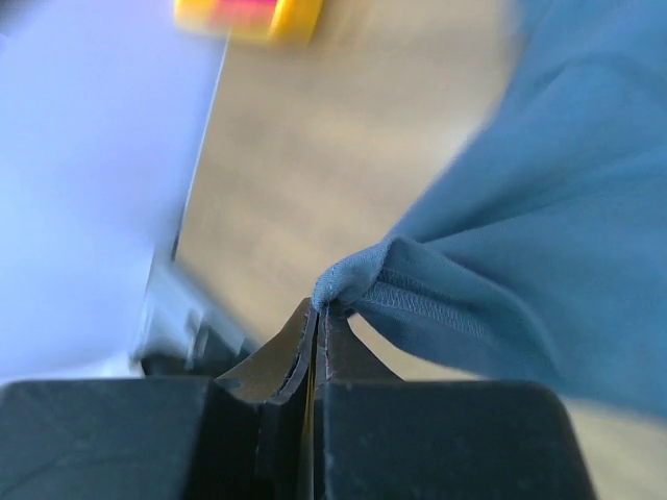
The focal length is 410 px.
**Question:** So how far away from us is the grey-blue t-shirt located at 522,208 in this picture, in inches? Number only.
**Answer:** 11.9

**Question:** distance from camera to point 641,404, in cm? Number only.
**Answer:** 26.1

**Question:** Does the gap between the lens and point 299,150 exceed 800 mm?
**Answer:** No.

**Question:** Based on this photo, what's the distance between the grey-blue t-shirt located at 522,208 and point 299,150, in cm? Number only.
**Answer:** 27.6

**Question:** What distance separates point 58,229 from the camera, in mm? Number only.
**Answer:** 595

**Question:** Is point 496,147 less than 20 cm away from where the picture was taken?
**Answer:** No.

